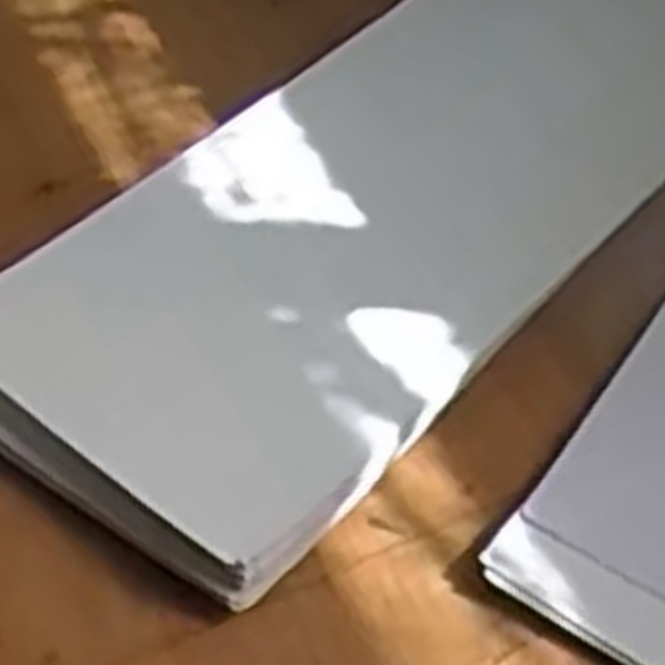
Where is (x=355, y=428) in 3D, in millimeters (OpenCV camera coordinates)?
(11, 44, 693)

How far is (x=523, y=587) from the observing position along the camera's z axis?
658 mm

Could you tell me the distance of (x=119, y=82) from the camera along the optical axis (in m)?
0.912

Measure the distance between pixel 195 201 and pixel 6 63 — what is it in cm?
18.8

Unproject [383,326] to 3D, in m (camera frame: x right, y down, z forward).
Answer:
(0.025, -0.003, 0.726)

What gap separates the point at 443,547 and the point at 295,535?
0.074 m

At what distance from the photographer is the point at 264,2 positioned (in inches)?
43.18

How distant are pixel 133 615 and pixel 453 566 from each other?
0.467 ft

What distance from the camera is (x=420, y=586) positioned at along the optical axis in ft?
2.197

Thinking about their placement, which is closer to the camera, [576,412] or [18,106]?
[576,412]

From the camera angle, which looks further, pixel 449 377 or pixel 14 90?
pixel 14 90

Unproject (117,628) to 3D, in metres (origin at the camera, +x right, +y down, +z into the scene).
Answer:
(-0.092, 0.126, 0.656)

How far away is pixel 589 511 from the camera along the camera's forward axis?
67.5cm

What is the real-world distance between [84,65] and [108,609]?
39.7 cm

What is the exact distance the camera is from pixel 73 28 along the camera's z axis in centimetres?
97.8

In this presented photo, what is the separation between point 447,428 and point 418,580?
7.9 centimetres

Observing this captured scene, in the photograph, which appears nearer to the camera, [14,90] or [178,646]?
[178,646]

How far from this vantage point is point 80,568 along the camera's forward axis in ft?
2.216

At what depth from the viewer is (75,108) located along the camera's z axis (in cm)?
91.7

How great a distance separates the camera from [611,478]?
68.3 cm

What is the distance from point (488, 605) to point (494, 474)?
0.214ft
